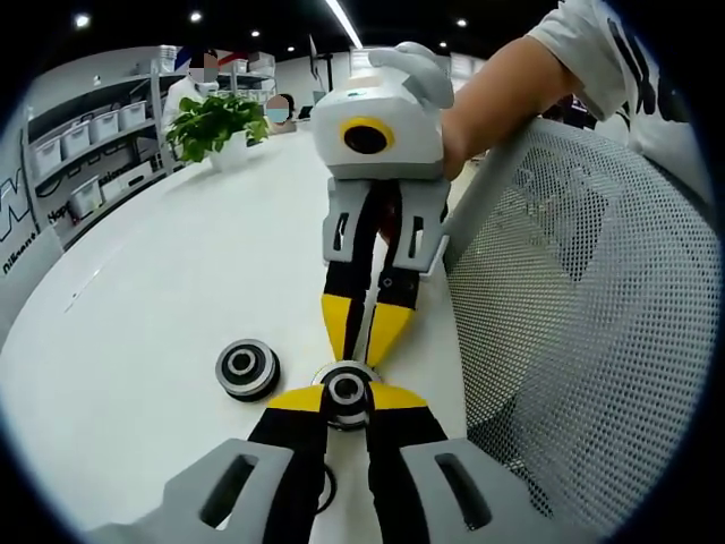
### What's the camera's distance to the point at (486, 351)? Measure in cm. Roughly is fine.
The point at (486, 351) sits about 17cm away.

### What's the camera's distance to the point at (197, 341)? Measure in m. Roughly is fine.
0.16m from the camera.

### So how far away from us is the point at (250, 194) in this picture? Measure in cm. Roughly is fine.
43cm or so.

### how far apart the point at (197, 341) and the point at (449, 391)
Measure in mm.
It's about 198mm.

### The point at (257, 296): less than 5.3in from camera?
no

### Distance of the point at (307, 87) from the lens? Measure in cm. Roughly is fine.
The camera is 390cm from the point at (307, 87).

